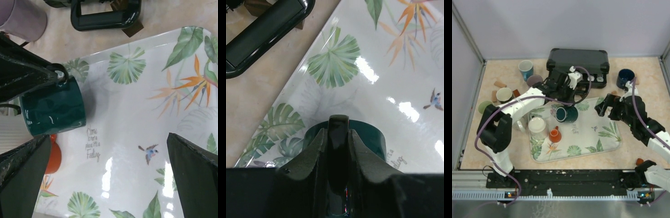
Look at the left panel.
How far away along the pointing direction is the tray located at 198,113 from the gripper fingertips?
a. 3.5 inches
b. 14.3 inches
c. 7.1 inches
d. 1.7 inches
a
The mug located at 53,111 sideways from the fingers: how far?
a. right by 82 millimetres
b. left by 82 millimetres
b
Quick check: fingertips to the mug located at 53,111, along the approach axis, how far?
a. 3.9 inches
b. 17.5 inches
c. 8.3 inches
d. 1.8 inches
a
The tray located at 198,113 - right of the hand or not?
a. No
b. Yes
b
